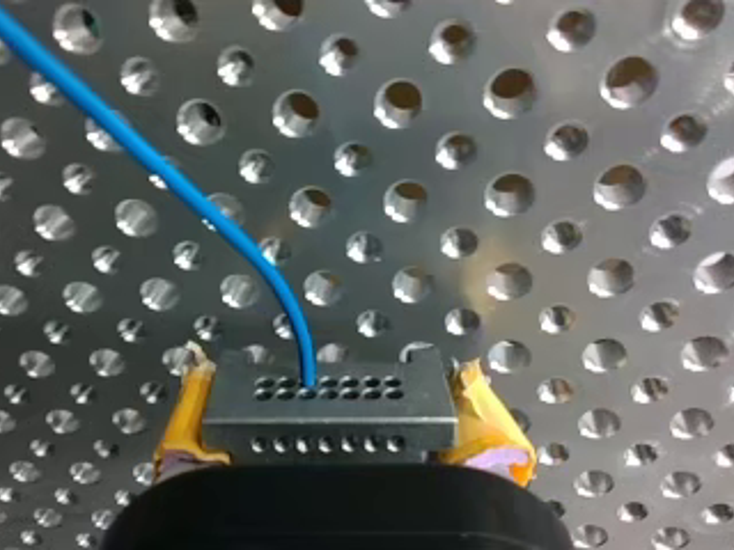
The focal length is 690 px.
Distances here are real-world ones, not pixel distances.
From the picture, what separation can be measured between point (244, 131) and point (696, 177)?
0.284 feet

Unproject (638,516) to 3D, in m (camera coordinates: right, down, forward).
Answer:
(0.070, 0.062, 0.182)

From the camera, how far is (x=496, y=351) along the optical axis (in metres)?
0.161

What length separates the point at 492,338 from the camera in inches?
6.20

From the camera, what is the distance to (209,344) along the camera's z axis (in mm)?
167

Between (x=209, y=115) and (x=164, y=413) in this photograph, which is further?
(x=164, y=413)

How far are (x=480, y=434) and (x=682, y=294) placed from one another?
0.056m

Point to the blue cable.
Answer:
(180, 182)

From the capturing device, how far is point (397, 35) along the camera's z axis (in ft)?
0.414

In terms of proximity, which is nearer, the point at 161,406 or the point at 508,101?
the point at 508,101

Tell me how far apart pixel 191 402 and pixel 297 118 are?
0.196 ft

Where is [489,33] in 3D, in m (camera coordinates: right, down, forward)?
(0.021, -0.042, 0.125)

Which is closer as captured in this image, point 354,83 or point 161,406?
point 354,83

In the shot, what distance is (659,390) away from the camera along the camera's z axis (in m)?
0.161

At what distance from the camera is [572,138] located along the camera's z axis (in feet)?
0.441

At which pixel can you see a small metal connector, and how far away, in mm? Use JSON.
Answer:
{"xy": [329, 415], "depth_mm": 120}

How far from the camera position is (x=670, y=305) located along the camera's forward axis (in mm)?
149

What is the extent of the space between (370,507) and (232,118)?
84 mm

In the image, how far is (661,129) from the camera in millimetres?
130
